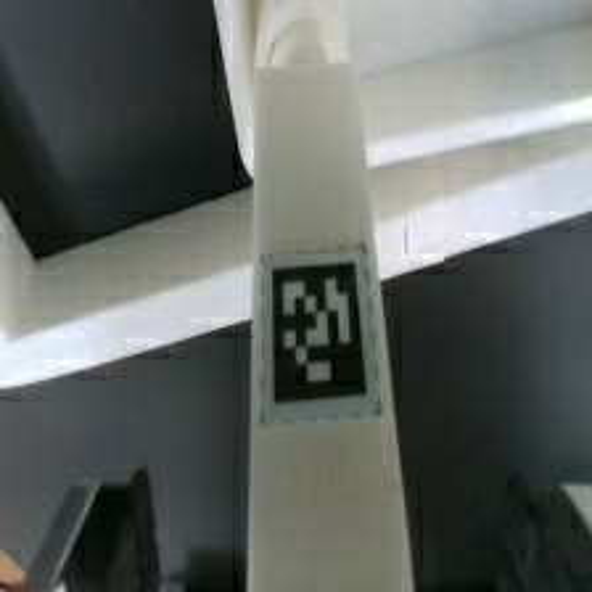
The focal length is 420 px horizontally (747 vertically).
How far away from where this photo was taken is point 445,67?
17.5 centimetres

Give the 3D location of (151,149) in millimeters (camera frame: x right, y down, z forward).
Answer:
(-68, -36, 191)

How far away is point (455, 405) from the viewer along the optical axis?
288 mm

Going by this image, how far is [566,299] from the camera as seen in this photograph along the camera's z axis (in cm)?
24.4

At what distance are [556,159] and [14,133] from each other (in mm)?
228

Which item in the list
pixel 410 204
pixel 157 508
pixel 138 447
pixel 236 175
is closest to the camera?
pixel 410 204

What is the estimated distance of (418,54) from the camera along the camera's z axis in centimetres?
17.3

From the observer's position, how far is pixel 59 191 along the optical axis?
0.199 m

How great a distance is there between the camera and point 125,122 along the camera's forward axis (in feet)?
0.606

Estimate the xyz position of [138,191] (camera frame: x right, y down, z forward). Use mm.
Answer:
(-78, -27, 201)

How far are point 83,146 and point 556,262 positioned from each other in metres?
0.244

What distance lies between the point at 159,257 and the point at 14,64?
72 mm

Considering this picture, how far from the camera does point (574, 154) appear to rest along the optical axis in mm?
164

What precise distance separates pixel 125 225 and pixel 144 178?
22 mm

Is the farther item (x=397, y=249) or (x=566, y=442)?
(x=566, y=442)

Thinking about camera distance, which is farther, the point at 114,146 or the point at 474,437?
the point at 474,437

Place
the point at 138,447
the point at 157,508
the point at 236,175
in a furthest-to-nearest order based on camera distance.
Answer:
the point at 157,508
the point at 138,447
the point at 236,175

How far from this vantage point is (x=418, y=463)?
0.320m

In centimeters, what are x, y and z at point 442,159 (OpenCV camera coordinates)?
(5.8, -3.0, 16.9)

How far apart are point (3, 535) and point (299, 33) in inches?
14.54

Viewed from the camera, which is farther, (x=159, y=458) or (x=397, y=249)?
(x=159, y=458)

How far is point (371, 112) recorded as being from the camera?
16.7cm

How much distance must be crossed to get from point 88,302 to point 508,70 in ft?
0.644
